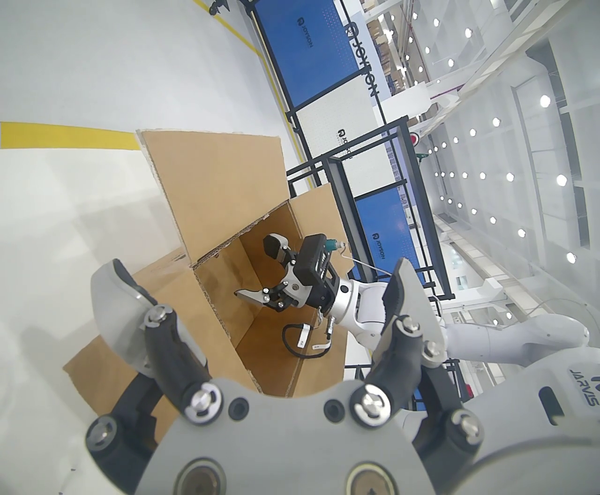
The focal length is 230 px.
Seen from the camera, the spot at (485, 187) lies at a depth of 4.62 m.
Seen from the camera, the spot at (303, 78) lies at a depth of 2.87 m.
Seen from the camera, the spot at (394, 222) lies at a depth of 2.88 m.
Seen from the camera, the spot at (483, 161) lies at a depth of 4.47 m.
